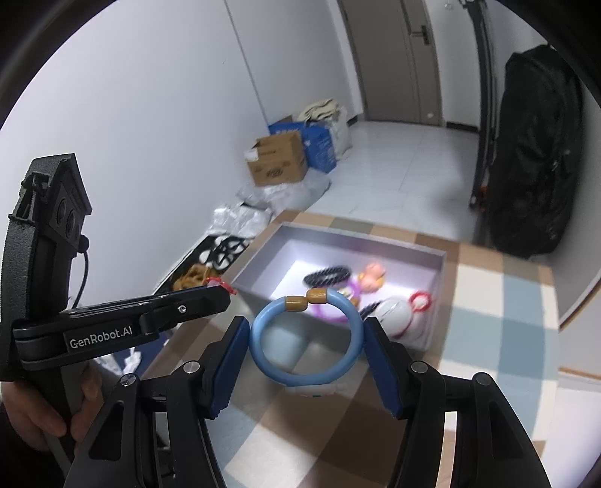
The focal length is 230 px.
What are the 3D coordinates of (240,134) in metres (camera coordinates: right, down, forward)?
(-0.346, -0.657, 1.047)

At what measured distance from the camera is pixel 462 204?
2.962 ft

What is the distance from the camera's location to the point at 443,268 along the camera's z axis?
0.559 ft

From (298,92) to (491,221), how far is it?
4.873ft

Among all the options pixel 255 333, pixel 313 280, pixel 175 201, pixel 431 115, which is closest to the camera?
pixel 255 333

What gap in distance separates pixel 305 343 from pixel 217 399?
164mm

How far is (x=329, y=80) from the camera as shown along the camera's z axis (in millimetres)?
1546

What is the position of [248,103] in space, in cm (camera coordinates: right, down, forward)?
(-31.5, -85.0, 100.8)

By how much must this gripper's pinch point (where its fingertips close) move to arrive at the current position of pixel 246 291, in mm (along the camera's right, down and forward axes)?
(-56, -8, 76)

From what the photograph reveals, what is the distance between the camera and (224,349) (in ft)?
0.268

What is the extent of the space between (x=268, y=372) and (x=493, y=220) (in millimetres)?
520

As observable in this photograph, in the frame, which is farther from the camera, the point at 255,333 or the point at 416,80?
the point at 416,80

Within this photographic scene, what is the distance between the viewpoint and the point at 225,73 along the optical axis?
82.0cm

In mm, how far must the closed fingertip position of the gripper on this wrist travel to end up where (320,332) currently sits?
64

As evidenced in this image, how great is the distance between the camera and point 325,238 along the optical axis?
24.6cm

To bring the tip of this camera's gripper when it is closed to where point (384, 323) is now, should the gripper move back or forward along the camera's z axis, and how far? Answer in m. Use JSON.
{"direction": "forward", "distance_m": 0.071}

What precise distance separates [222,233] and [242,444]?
1.004 meters

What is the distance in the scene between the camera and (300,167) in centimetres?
106.5

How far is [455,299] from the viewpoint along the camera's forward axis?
0.209m

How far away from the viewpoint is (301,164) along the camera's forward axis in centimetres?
107.5

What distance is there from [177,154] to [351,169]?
99.2cm

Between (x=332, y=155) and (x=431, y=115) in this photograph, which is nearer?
(x=332, y=155)

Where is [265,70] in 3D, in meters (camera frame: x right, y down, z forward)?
(-0.246, -1.118, 1.002)

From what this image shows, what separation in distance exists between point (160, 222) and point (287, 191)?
23.44 inches

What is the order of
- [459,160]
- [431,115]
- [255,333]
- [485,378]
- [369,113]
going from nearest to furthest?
[485,378] → [255,333] → [459,160] → [431,115] → [369,113]

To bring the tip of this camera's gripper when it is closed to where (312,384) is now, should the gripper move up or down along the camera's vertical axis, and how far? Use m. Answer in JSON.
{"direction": "down", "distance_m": 0.020}
